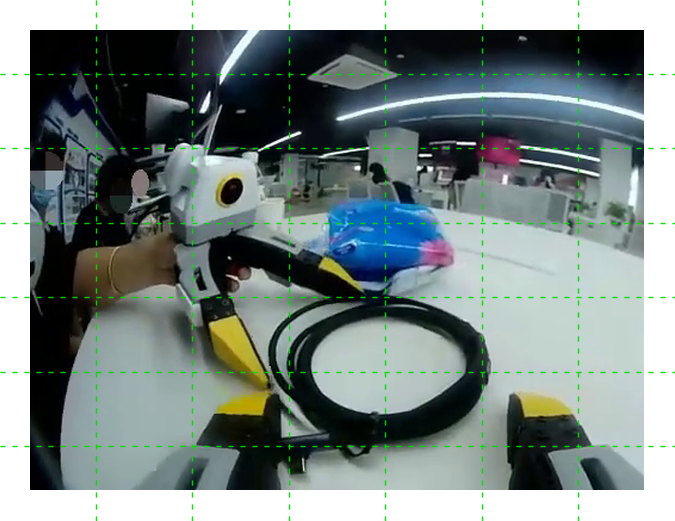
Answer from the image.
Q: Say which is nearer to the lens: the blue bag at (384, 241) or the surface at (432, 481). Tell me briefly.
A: I'd say the surface at (432, 481).
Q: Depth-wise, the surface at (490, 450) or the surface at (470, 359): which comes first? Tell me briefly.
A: The surface at (490, 450), I think.
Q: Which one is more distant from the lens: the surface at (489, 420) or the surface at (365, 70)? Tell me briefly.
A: Looks like the surface at (365, 70).
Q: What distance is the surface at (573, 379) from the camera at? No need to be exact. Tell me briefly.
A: Looks like 0.10 m.
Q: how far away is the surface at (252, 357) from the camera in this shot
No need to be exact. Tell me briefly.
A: Its depth is about 0.14 m.
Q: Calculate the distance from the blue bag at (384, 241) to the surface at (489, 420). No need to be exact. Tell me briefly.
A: That's roughly 0.19 m.
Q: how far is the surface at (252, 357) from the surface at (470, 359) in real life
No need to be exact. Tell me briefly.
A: About 0.14 m apart.
